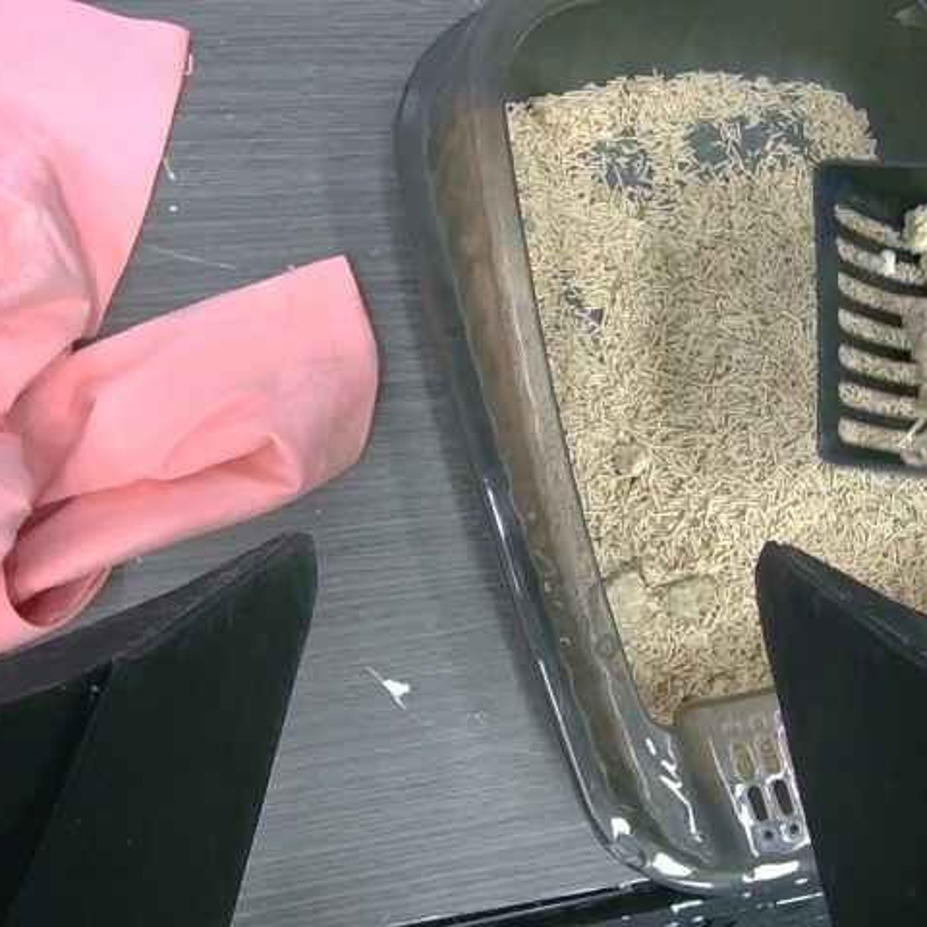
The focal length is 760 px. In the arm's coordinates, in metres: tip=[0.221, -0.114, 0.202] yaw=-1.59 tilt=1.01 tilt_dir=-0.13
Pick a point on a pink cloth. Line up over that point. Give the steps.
Pink cloth: pixel (109, 452)
Where the gripper would land: (465, 554)
Error right in the picture ≈ -0.138 m
Error up in the picture ≈ 0.036 m
Picture right, in the arm's axes = (cos(yaw), sin(yaw)) = (cos(-1.59), sin(-1.59)) = (-0.019, -1.000)
Picture up, in the arm's axes = (-sin(yaw), cos(yaw)) = (1.000, -0.019)
Move = error right × picture right + error up × picture up = -0.138 × (-0.019, -1.000) + 0.036 × (1.000, -0.019) = (0.039, 0.137) m
Goal = tip + move = (0.221, -0.114) + (0.039, 0.137) = (0.260, 0.023) m
Distance to move = √(0.039² + 0.137²) = 0.142 m
Lined up before moving (within 0.02 m)? 0.142 ≥ 0.02, so no
